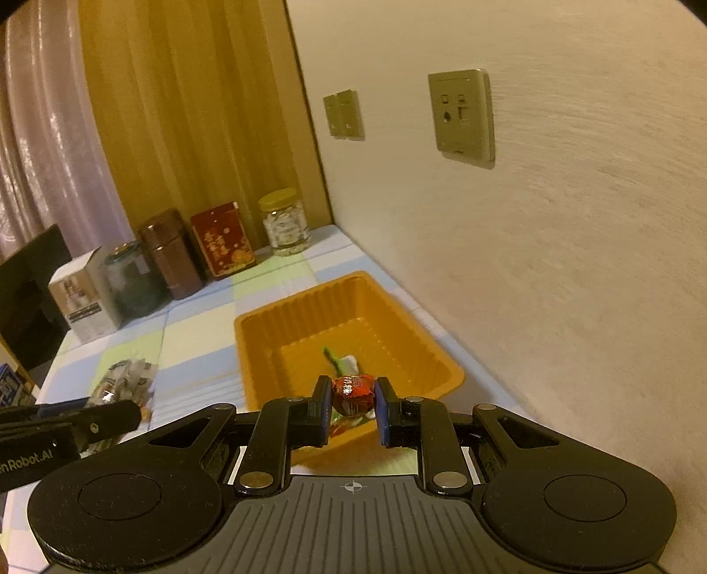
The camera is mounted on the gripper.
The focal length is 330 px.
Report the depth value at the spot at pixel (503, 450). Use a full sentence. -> By my estimate, the spot at pixel (503, 450) is 6.4 cm from the camera.
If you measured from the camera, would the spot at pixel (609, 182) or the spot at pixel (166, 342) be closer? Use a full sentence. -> Of the spot at pixel (166, 342) and the spot at pixel (609, 182), the one nearer the lens is the spot at pixel (609, 182).
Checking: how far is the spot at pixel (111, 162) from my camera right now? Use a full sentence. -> The camera sees the spot at pixel (111, 162) at a depth of 56.9 cm.
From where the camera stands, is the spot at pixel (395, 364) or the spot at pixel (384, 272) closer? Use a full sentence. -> In this photo, of the spot at pixel (395, 364) and the spot at pixel (384, 272), the one closer to the camera is the spot at pixel (395, 364).
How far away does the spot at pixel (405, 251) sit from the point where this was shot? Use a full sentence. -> The spot at pixel (405, 251) lies at roughly 50.1 cm from the camera.
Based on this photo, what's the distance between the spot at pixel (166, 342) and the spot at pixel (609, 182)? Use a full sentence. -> The estimated distance from the spot at pixel (609, 182) to the spot at pixel (166, 342) is 68.6 cm.
